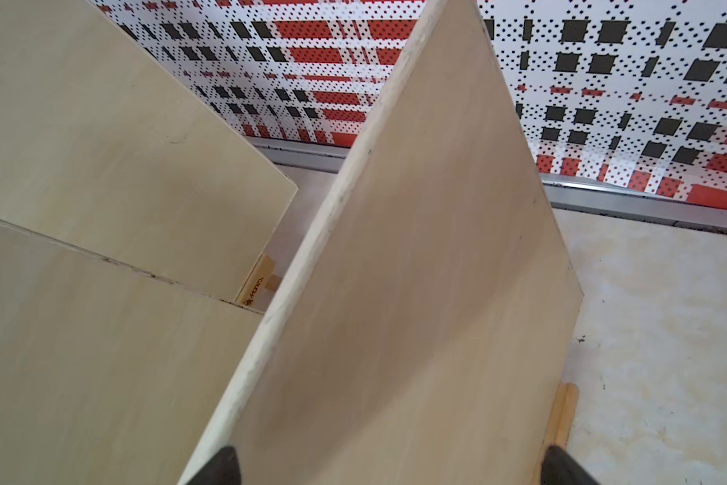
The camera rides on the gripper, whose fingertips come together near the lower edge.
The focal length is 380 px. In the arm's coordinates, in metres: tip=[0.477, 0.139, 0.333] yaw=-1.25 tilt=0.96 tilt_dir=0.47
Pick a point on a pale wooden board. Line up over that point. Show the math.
Pale wooden board: pixel (27, 117)
Where the gripper would land: (426, 470)
Gap right in the picture ≈ -0.308 m
Gap up in the picture ≈ 0.231 m
Picture right, in the arm's axes = (cos(yaw), sin(yaw)) = (cos(-1.25), sin(-1.25)) = (0.315, -0.949)
Picture up, in the arm's axes = (-sin(yaw), cos(yaw)) = (0.949, 0.315)
Move = gap right × picture right + gap up × picture up = -0.308 × (0.315, -0.949) + 0.231 × (0.949, 0.315) = (0.122, 0.365) m
New position = tip + move = (0.477, 0.139) + (0.122, 0.365) = (0.599, 0.504) m
Length of the move = √(0.122² + 0.365²) = 0.385 m
Already lined up (within 0.02 m)? 0.385 ≥ 0.02, so no
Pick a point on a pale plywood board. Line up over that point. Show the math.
Pale plywood board: pixel (381, 414)
Where the gripper would land: (426, 470)
Gap right in the picture ≈ -0.013 m
Gap up in the picture ≈ 0.019 m
Picture right, in the arm's axes = (cos(yaw), sin(yaw)) = (cos(-1.25), sin(-1.25)) = (0.315, -0.949)
Picture up, in the arm's axes = (-sin(yaw), cos(yaw)) = (0.949, 0.315)
Move = gap right × picture right + gap up × picture up = -0.013 × (0.315, -0.949) + 0.019 × (0.949, 0.315) = (0.014, 0.018) m
New position = tip + move = (0.477, 0.139) + (0.014, 0.018) = (0.491, 0.157) m
Length of the move = √(0.014² + 0.018²) = 0.023 m
Already lined up (within 0.02 m)? 0.023 ≥ 0.02, so no
